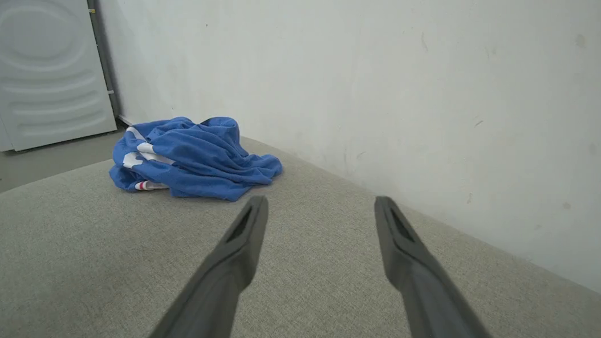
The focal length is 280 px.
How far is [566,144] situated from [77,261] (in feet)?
1.932

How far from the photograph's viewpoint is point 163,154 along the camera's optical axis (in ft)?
1.201

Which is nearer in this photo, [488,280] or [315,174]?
[488,280]

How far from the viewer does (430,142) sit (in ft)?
1.563

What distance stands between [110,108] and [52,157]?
1.115 feet

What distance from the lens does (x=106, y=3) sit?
1303 mm

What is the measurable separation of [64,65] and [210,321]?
1.670m

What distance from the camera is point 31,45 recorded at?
1.181 metres

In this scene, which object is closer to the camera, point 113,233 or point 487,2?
point 113,233

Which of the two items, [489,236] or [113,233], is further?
[489,236]

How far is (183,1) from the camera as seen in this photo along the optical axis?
2.835 feet

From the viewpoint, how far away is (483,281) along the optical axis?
27.9 centimetres

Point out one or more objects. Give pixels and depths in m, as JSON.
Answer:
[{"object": "white ribbed panel", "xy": [33, 49], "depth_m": 1.191}]

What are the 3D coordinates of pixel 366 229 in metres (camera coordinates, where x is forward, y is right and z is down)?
(0.347, 0.082, 0.076)

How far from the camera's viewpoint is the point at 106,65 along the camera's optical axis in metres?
1.441

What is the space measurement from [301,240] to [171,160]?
20.2cm

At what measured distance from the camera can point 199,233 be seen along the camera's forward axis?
31.7 cm

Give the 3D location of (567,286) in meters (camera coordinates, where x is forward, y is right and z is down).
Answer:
(0.290, 0.303, 0.135)
